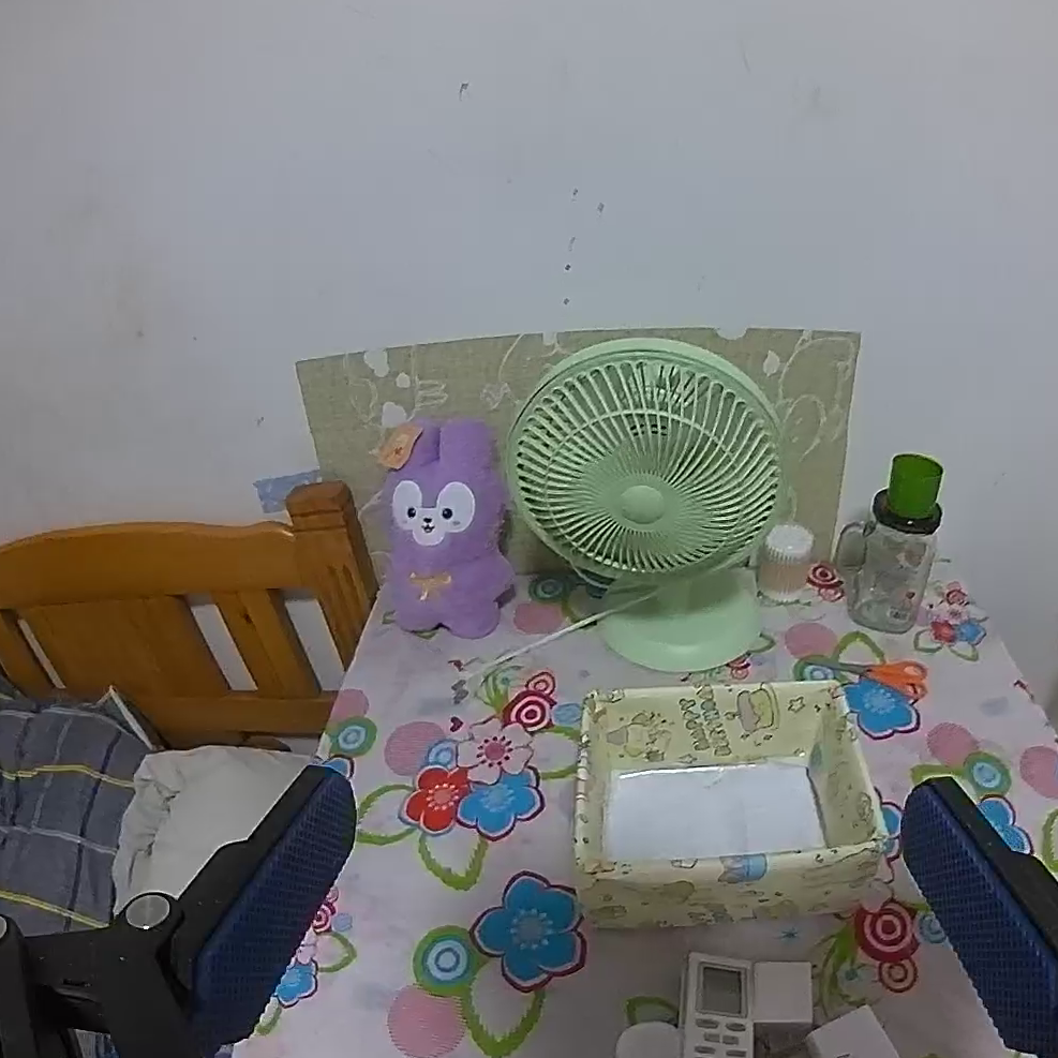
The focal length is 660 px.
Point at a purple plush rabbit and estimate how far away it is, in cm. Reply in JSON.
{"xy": [446, 532], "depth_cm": 64.0}
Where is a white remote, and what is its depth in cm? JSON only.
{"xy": [716, 1036], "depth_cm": 33.2}
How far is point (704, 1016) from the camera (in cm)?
34.4
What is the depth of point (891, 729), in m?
0.565
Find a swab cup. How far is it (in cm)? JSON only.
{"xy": [786, 564], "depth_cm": 69.8}
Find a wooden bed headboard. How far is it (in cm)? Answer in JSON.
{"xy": [146, 617], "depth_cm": 76.1}
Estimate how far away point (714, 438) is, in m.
0.450
